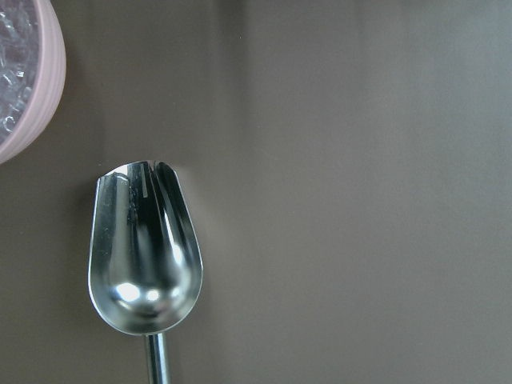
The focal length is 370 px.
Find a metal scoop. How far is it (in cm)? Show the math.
Location: (145, 259)
Edge pixels: (89, 272), (202, 272)
Span in pixels = 202 - 89 = 113 px
Actual span ≈ 9.6 cm
Distance from the camera = focal length × actual span / span in pixels = 370 × 9.6 / 113 = 31.4 cm
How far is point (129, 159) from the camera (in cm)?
34.3
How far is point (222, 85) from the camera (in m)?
0.337
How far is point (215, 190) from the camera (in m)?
0.346
